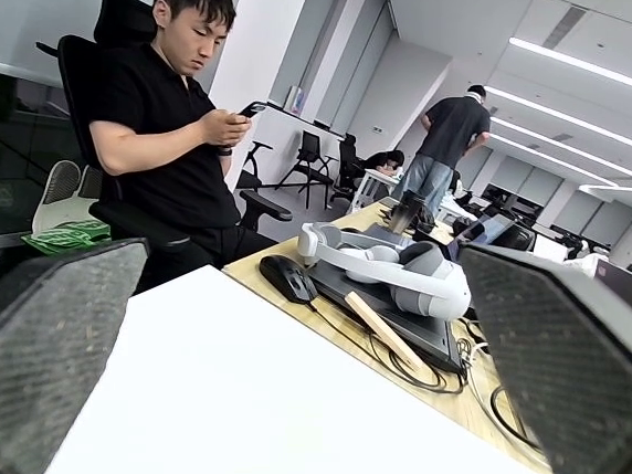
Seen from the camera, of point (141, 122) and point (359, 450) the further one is point (141, 122).
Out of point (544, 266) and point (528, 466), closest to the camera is point (544, 266).
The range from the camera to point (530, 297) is 2.6in.
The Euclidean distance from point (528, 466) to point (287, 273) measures 14.1in.
